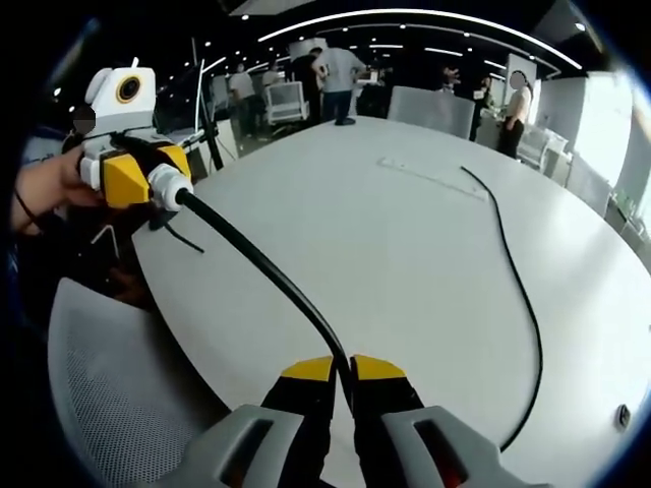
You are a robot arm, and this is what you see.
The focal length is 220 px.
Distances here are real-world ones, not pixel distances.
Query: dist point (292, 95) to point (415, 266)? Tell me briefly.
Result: Around 2840 millimetres.
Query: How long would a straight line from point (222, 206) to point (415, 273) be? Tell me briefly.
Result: 412 millimetres
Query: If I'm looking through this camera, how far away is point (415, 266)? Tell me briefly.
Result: Close to 286 millimetres.
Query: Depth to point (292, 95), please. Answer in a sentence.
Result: That's 2164 millimetres.
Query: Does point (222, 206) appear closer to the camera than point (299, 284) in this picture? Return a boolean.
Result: False
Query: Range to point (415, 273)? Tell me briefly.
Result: Close to 278 millimetres.
